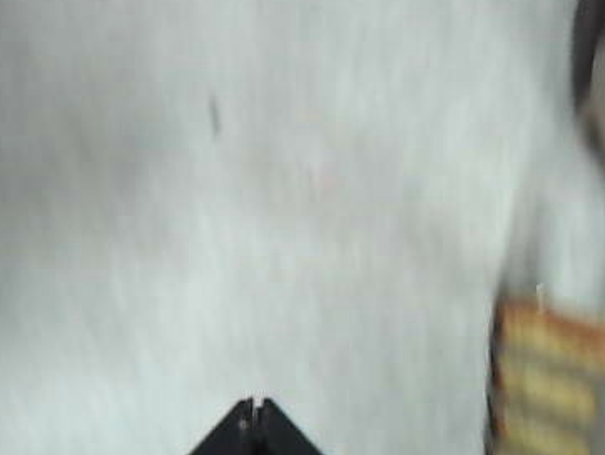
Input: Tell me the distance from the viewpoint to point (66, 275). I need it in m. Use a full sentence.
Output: The depth of point (66, 275) is 0.178 metres.
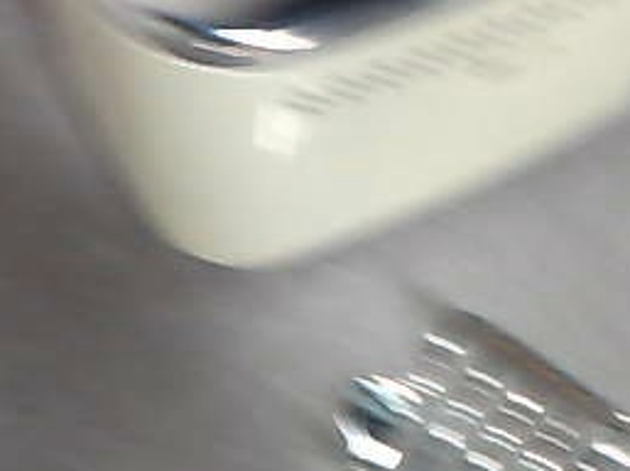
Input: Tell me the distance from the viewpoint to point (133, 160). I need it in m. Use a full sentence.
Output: The depth of point (133, 160) is 0.410 metres.
